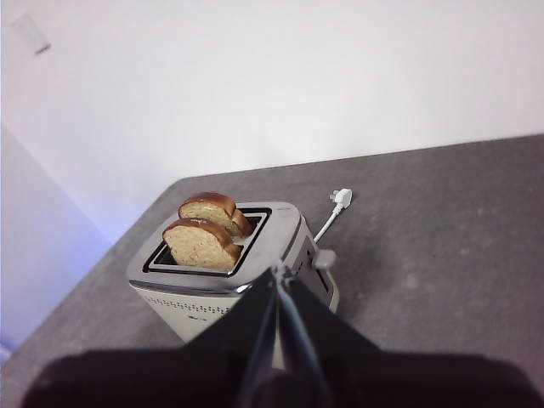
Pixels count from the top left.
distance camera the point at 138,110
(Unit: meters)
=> 1.057 meters
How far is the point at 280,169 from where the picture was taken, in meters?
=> 0.973 meters
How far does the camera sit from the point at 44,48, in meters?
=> 1.052 meters
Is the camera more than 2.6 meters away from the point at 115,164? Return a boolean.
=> false
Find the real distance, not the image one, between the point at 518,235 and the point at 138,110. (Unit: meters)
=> 0.937 meters
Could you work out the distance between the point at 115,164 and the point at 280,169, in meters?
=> 0.621 meters
